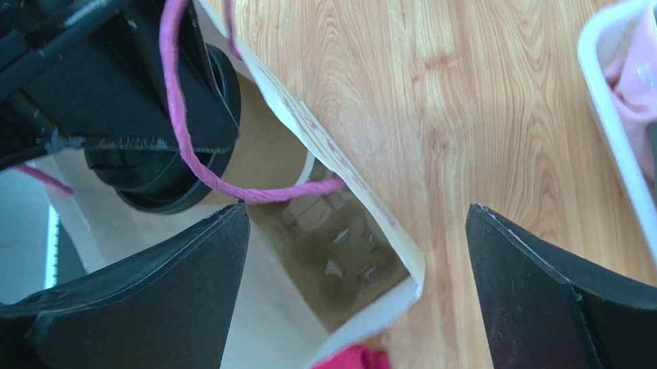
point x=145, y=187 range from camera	20 cm
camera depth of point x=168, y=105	16 cm
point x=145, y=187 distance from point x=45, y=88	8 cm
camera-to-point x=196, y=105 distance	17 cm
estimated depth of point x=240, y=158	21 cm
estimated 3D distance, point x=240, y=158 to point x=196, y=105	5 cm
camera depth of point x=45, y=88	12 cm
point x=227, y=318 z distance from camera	13 cm
